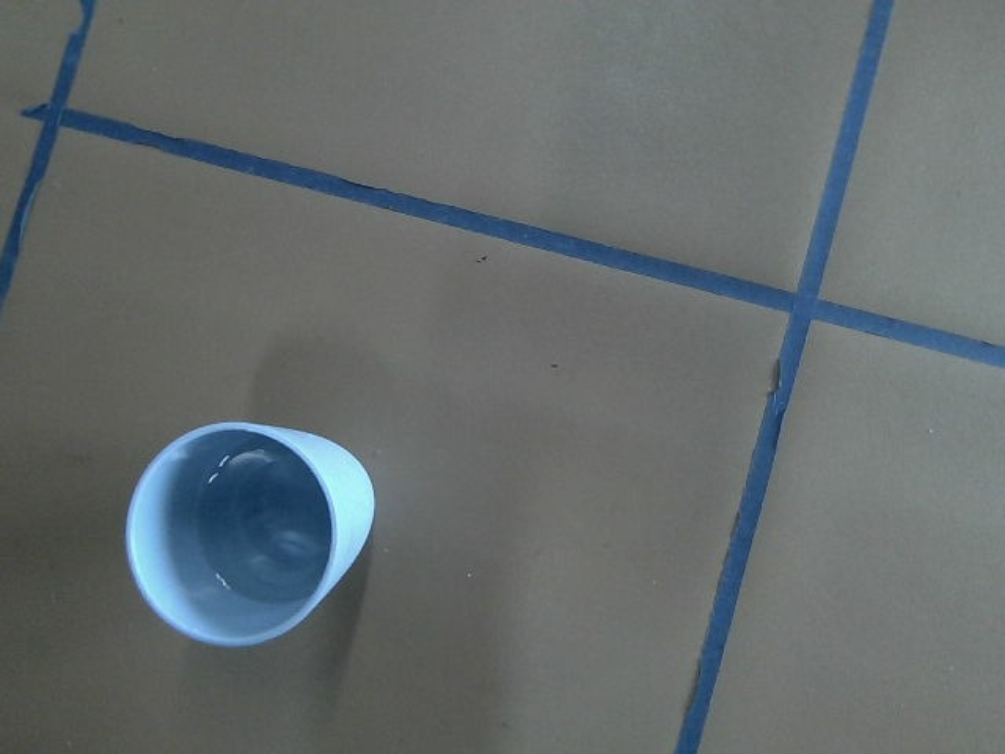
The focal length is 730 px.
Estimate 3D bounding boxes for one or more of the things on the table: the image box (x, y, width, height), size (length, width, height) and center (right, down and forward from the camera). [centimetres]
1. white cup: [126, 423, 248, 223]; [7.8, 7.7, 10.4]; [-9.4, 6.0, 31.3] cm

